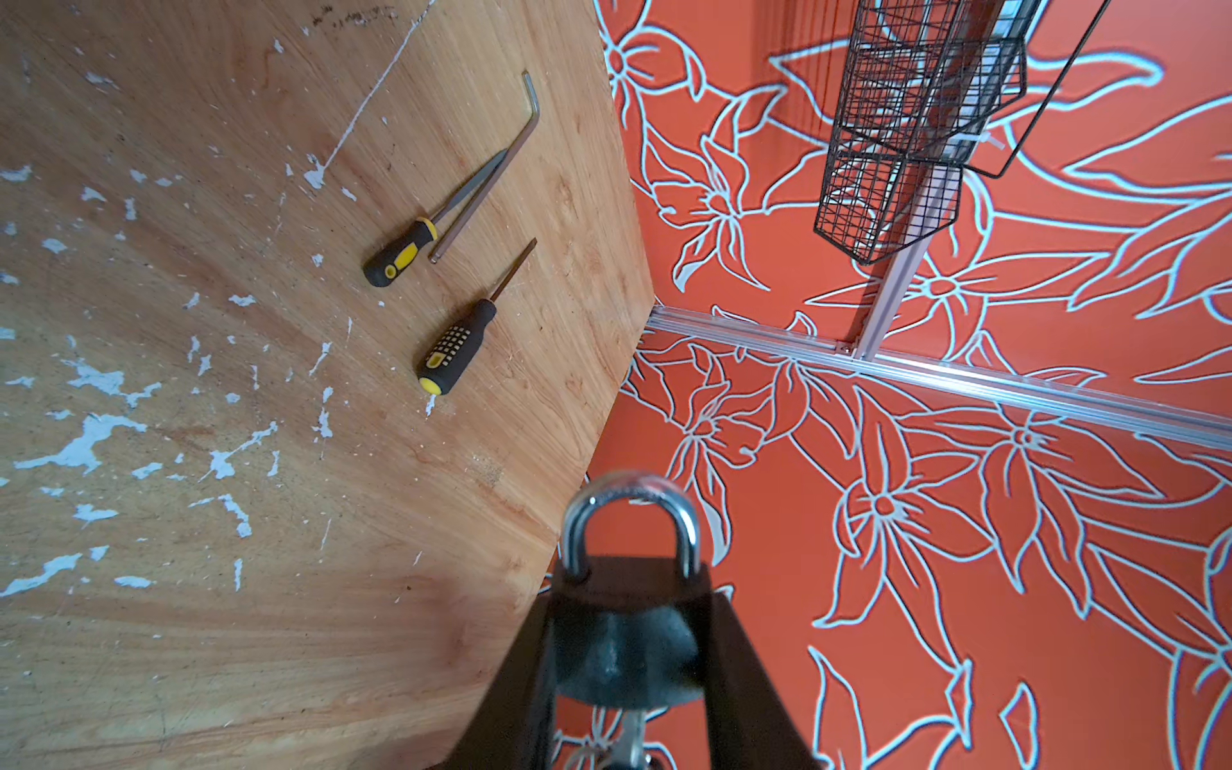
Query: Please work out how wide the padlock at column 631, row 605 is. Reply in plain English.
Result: A gripper closing on the padlock at column 631, row 605 needs an opening of about 1.3 inches.
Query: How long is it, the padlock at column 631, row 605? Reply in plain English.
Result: The estimate for the length of the padlock at column 631, row 605 is 1.8 inches.
